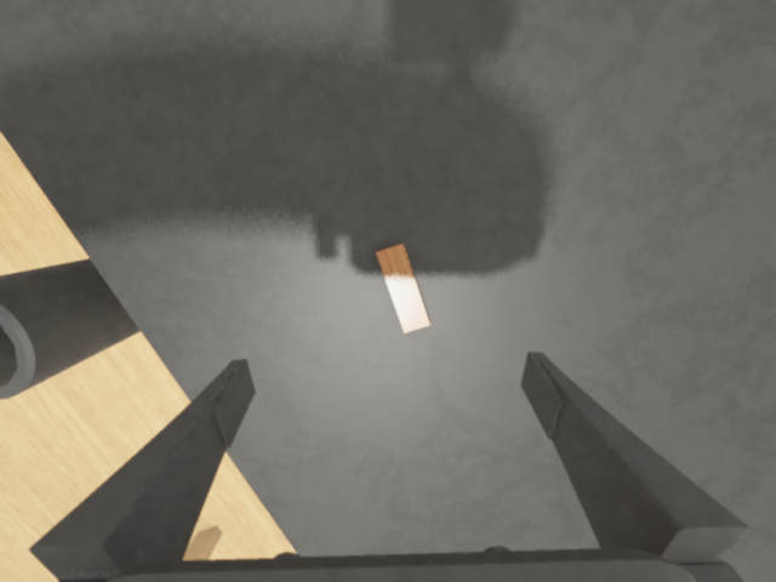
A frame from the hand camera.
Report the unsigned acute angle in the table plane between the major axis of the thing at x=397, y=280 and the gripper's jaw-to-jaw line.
Around 72°.

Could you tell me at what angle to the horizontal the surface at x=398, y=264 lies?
Around 0°.

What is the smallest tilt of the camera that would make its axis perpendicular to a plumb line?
Around 74°.

